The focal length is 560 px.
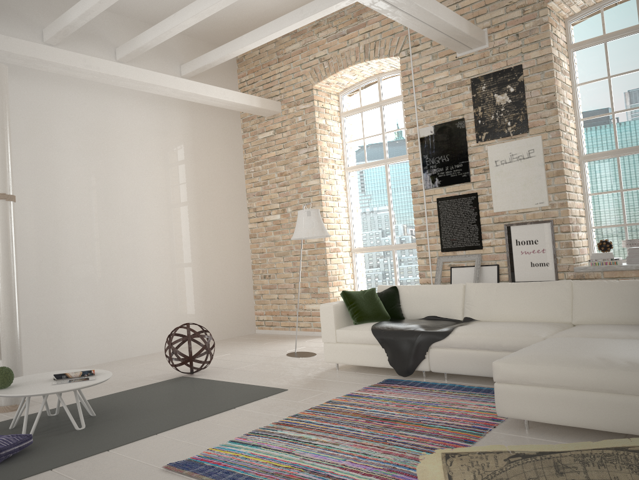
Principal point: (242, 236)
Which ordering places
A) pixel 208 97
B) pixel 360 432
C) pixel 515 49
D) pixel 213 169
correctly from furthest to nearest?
1. pixel 213 169
2. pixel 208 97
3. pixel 515 49
4. pixel 360 432

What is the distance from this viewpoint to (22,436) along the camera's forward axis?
3609 mm

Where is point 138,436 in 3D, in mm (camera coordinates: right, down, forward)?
(-707, 1355, 3785)

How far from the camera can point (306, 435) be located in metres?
3.56

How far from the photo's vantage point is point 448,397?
4.23 m

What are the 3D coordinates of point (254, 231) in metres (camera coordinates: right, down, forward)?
(0.20, -0.09, 9.24)

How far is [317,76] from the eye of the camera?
8.28 m

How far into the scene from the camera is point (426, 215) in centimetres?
709

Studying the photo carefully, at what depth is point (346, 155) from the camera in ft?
28.7

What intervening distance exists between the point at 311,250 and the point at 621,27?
462 cm

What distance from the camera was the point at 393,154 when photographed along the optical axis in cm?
819

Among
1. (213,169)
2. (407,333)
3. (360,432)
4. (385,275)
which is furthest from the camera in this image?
(213,169)

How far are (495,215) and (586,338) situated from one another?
2847 mm

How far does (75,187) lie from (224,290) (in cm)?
290

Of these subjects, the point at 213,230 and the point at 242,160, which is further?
the point at 242,160

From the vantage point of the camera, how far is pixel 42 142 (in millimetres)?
6882

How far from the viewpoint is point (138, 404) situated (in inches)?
186

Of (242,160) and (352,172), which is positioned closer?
(352,172)

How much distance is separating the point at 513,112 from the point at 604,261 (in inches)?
74.2

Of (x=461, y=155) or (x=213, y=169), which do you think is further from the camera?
(x=213, y=169)

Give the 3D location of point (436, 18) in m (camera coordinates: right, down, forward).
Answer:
(1.98, -2.23, 5.69)

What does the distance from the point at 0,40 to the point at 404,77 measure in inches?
192

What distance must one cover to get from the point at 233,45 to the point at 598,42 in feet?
14.5
